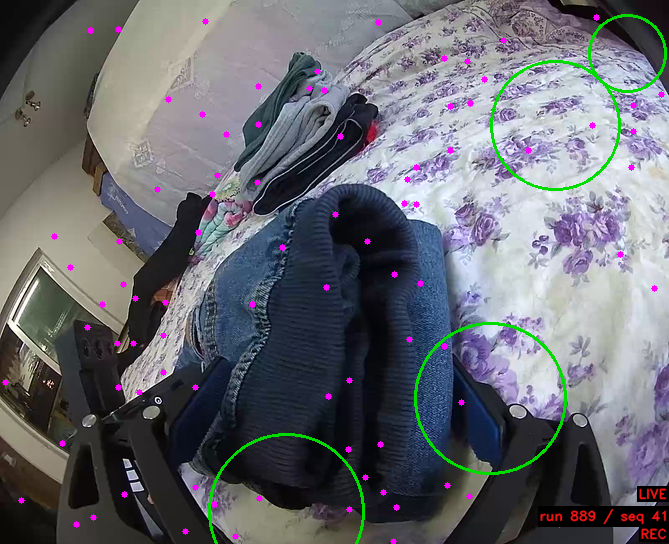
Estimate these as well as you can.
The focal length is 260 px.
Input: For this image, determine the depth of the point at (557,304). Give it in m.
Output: 0.080 metres
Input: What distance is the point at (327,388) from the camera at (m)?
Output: 0.073 metres
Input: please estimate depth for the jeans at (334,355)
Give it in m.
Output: 0.076 metres
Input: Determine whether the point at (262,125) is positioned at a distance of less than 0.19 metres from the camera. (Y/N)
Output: N
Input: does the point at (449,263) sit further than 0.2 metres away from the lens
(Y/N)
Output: N
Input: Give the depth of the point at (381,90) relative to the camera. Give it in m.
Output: 0.514 metres
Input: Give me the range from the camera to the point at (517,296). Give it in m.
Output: 0.097 metres
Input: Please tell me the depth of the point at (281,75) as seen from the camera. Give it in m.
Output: 0.633 metres
